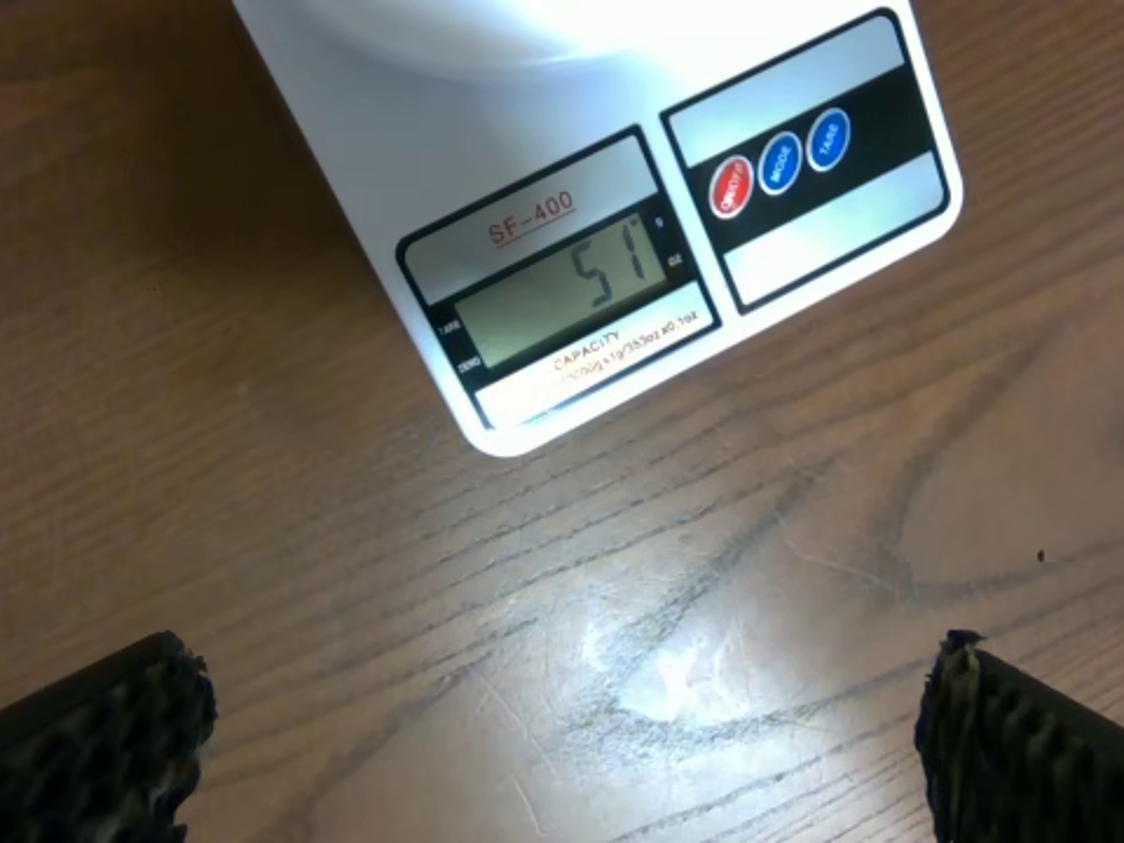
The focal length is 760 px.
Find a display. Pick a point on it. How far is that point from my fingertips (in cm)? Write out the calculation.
Where the fingertips would meet: at (568, 692), depth ≈ 9.5 cm
Display: at (556, 293), depth ≈ 19.0 cm
Ahead = object depth − fingertip depth = 19.0 − 9.5 = 9.5 cm
Right of the fingertips ≈ -0.4 cm
Down from the fingertips ≈ -6.6 cm
Total distance = √(ahead² + right² + down²) = √(9.5² + (-0.4)² + (-6.6)²) = 11.6 cm
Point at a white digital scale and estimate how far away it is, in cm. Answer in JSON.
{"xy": [628, 172], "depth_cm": 18.7}
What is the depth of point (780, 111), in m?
0.191
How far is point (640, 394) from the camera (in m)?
0.216
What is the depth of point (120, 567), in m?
0.201
